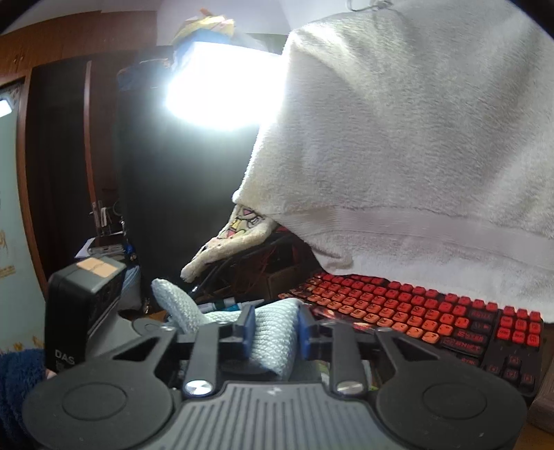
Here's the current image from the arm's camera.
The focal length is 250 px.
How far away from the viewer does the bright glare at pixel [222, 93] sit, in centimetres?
Roughly 41.7 centimetres from the viewpoint.
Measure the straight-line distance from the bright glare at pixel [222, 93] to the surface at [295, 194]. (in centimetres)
Around 27.4 centimetres, point to point.
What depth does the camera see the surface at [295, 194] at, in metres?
Depth: 0.331 metres.
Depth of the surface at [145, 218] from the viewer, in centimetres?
The camera is 39.9 centimetres from the surface at [145, 218].
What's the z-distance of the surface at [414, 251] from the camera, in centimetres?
I'd estimate 29.8 centimetres.
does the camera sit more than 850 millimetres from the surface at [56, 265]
yes
